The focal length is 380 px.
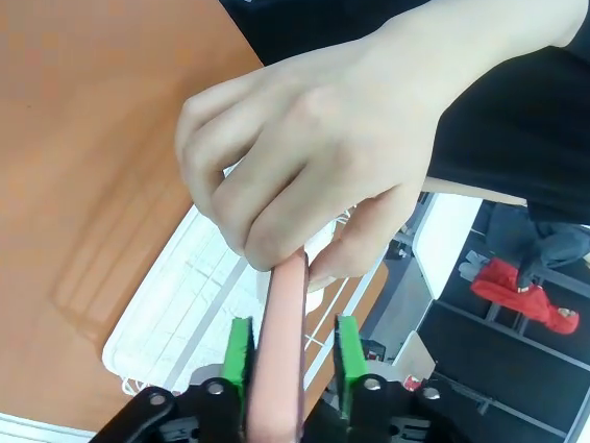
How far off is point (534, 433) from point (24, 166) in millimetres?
4800

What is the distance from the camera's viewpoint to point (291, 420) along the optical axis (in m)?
0.110

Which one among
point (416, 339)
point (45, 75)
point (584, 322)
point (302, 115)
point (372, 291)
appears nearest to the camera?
point (302, 115)

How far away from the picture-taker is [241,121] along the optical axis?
0.177 metres

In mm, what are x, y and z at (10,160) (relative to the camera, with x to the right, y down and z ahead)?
(-285, -65, 301)

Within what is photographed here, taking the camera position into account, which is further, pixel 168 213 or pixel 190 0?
pixel 168 213

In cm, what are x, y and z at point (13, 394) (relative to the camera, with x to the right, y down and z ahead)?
(-35.6, 21.4, 34.4)

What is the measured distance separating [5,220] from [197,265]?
28.3 cm

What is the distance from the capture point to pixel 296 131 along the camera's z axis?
16.7 centimetres

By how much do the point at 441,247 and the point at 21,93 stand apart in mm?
1333

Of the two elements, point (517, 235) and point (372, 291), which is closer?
point (372, 291)

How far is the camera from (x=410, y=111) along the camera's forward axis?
7.13 inches

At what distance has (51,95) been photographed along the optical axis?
1.033ft

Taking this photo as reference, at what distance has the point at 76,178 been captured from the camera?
1.197ft

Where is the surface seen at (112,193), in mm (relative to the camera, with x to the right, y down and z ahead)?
(-212, -34, 404)

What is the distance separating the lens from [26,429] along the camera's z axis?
434 mm

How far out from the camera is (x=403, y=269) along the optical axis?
384.1 centimetres

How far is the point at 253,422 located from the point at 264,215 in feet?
0.322

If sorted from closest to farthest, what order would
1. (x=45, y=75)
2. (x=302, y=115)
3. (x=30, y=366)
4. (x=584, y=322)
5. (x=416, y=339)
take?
1. (x=302, y=115)
2. (x=45, y=75)
3. (x=30, y=366)
4. (x=416, y=339)
5. (x=584, y=322)

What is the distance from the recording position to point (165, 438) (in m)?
0.094

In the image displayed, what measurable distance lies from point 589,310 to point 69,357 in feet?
16.949

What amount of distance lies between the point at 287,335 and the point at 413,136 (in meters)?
0.115

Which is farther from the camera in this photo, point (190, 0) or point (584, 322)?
point (584, 322)
